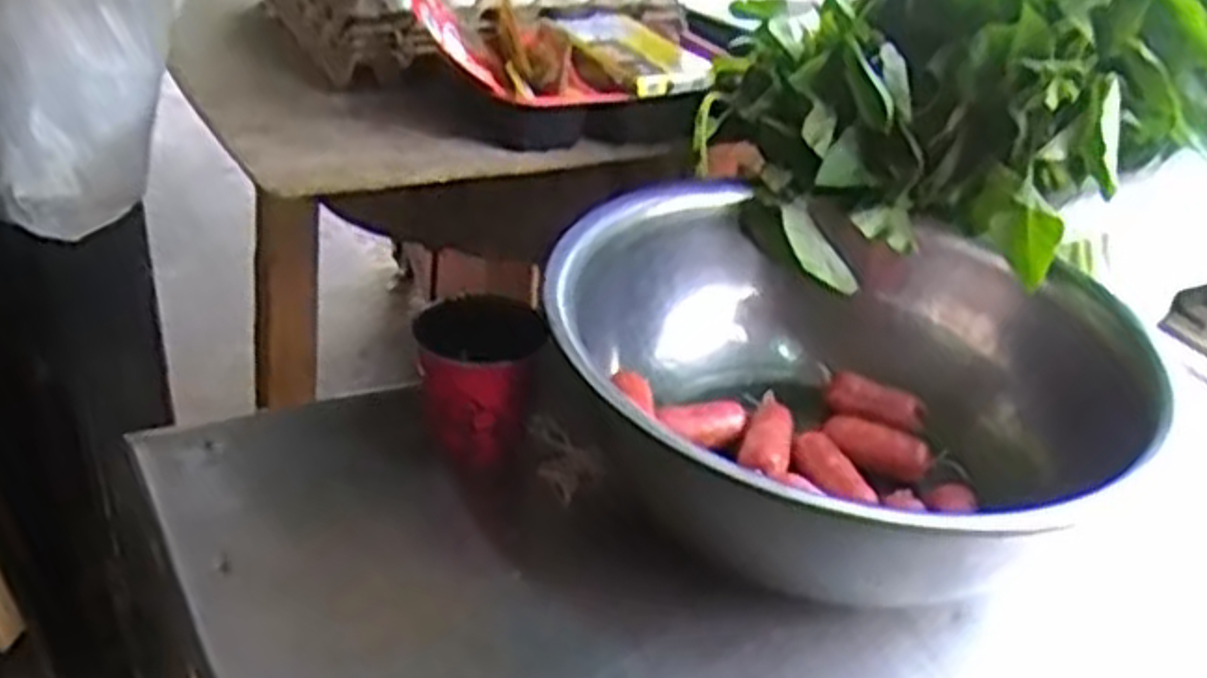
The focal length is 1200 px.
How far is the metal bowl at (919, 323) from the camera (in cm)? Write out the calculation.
Edges: (540, 295), (1173, 438)
Physical size ≈ 40.8 cm
Size in pixels = √((1173 − 540)² + (438 − 295)²) = 649 px
Distance = focal length × physical size / size in pixels = 1200 × 40.8 / 649 = 75.4 cm
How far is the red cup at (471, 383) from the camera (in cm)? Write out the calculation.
Edges: (478, 295), (478, 470)
Physical size ≈ 10.9 cm
Size in pixels = 470 − 295 = 175 px
Distance = focal length × physical size / size in pixels = 1200 × 10.9 / 175 = 74.7 cm
